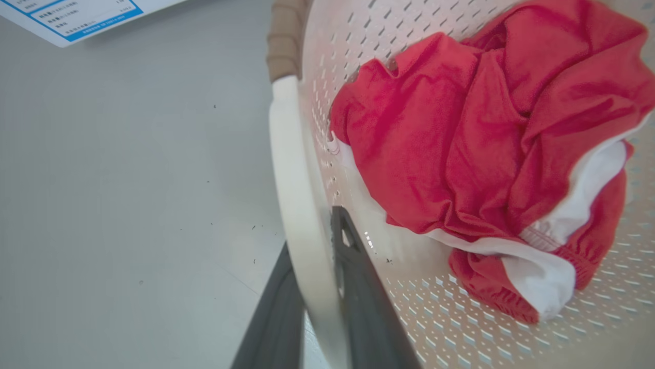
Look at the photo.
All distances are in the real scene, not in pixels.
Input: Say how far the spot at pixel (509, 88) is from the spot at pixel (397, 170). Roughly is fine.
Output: About 4 inches apart.
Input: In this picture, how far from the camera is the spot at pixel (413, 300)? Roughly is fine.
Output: I'd say 7 inches.
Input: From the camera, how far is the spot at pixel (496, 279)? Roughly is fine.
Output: About 7 inches from the camera.
